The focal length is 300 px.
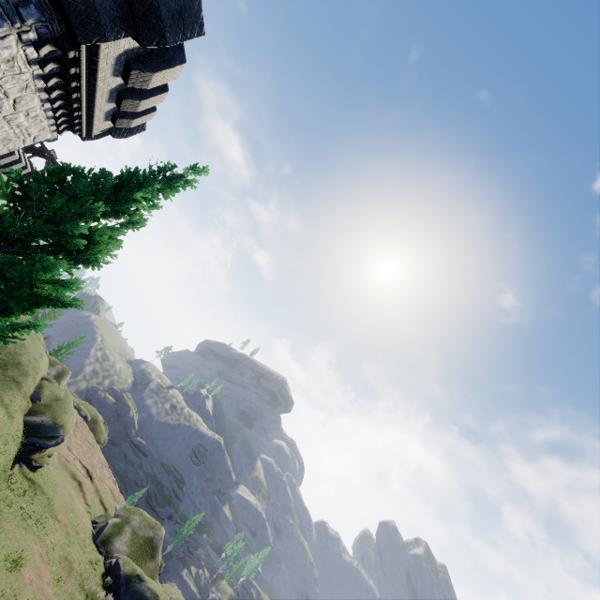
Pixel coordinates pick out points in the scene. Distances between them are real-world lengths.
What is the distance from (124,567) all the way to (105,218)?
36.7 metres

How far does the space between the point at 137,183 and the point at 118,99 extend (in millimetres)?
8031

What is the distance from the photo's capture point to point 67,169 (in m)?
5.49

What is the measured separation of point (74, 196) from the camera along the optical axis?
17.3 feet

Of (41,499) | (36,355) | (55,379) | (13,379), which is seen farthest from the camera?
(55,379)

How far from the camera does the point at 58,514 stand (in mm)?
29469

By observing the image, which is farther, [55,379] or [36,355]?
[55,379]

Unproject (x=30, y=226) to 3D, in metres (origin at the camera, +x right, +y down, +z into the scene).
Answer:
(-4.54, -1.24, 5.06)

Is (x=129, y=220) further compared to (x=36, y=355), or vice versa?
(x=36, y=355)

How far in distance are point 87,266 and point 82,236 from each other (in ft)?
1.93

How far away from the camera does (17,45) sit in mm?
7012

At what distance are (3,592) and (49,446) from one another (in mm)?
16741

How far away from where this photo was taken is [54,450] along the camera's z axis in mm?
35469

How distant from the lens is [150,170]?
6367mm

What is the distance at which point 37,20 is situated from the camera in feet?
22.0

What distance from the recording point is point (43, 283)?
17.5 feet

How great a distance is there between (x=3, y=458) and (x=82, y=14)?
3201 centimetres

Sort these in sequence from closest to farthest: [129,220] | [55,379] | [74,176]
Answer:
1. [74,176]
2. [129,220]
3. [55,379]

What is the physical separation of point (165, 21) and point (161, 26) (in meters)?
0.16

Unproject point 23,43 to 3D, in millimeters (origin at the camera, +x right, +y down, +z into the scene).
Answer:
(-6493, -6030, 7055)

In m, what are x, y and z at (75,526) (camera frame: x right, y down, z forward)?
(-22.71, 22.90, 30.34)

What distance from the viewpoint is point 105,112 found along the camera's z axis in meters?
12.5
